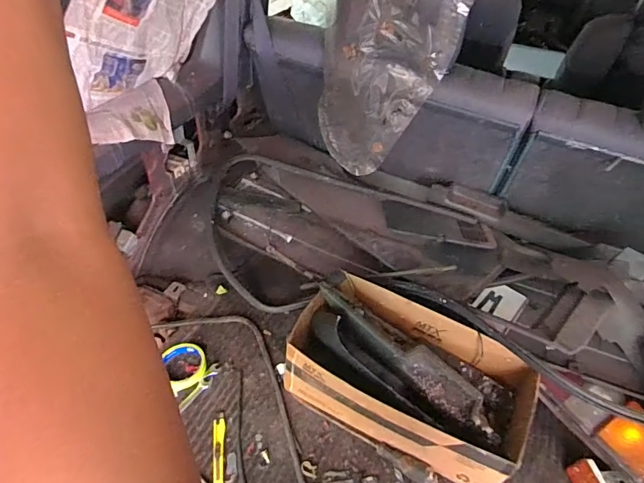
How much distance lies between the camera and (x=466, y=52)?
173.9cm

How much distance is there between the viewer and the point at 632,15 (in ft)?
4.51

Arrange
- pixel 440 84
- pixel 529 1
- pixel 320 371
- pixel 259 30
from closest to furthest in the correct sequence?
pixel 320 371, pixel 440 84, pixel 259 30, pixel 529 1

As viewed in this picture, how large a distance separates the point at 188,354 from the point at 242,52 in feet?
2.25

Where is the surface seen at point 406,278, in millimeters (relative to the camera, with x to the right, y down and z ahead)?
(172, 76, 888)

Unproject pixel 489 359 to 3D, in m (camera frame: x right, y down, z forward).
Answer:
(0.312, 0.220, 0.800)

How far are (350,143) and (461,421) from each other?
2.023ft

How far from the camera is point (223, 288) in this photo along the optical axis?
1.00 meters

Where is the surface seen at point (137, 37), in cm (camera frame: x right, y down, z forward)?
(-32.1, -35.7, 79.2)

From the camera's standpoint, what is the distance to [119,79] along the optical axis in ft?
2.78

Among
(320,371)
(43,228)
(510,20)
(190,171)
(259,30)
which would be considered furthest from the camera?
(510,20)

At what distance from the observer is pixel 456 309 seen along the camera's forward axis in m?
0.82

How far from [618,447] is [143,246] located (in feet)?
3.37

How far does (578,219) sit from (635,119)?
272 mm

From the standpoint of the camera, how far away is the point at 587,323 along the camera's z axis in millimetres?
777

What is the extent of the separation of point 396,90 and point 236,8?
394mm

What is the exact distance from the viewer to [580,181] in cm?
89.9

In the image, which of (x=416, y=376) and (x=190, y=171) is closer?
(x=416, y=376)

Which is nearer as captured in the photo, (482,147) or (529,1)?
(482,147)

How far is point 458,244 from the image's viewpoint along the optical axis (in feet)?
3.29

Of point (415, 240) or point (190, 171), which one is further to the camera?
point (190, 171)

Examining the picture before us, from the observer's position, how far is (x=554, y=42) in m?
2.15

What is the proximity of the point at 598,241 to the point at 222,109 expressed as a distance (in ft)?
3.12
